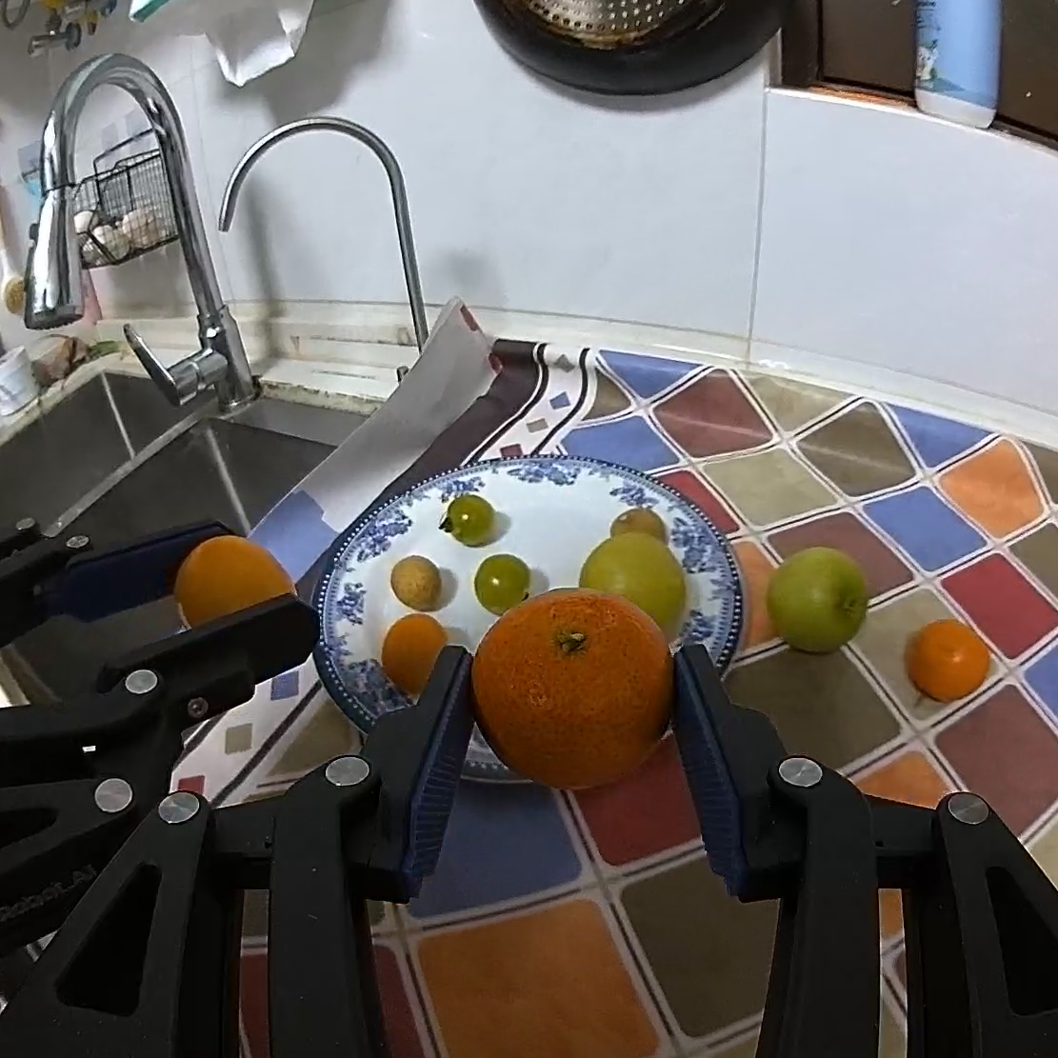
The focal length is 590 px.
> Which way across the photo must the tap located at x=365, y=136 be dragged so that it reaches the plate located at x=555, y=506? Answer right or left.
right
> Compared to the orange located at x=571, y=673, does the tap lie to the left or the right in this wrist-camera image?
left
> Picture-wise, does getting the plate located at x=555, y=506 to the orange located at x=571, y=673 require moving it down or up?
down
